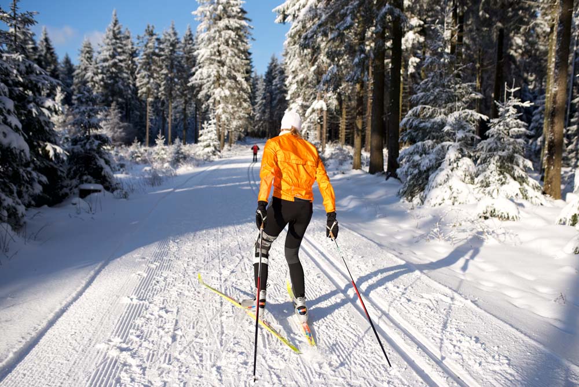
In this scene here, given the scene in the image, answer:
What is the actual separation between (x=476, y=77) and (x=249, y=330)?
21.6 metres

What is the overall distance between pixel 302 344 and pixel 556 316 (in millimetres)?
3453

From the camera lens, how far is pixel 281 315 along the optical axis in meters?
3.73

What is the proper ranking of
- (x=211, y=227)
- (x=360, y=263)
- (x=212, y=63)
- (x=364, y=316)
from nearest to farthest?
(x=364, y=316), (x=360, y=263), (x=211, y=227), (x=212, y=63)

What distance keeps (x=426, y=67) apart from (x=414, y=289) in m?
10.9

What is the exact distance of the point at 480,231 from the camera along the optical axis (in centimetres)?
732

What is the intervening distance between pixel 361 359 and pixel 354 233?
455 cm

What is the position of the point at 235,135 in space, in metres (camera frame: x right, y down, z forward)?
(-9.80, -10.43, 57.44)

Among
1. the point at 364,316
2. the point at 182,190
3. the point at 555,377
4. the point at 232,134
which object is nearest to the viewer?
the point at 555,377

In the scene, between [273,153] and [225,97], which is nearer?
[273,153]

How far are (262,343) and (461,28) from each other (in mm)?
17285

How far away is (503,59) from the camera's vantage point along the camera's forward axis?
1527 centimetres

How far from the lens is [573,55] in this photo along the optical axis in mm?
17062

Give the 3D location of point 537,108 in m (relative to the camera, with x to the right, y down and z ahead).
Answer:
(22.08, -7.55, 28.25)

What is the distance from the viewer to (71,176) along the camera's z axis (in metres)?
10.4

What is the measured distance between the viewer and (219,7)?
109ft

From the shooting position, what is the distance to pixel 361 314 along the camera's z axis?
3.77 metres

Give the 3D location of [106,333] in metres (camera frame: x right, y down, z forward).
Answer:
(-1.84, 1.41, 3.19)

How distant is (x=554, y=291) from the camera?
4863 mm

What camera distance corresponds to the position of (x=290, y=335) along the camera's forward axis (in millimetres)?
3314

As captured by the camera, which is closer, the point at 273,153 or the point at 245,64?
the point at 273,153

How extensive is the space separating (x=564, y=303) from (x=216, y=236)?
19.3 ft

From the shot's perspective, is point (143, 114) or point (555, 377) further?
point (143, 114)
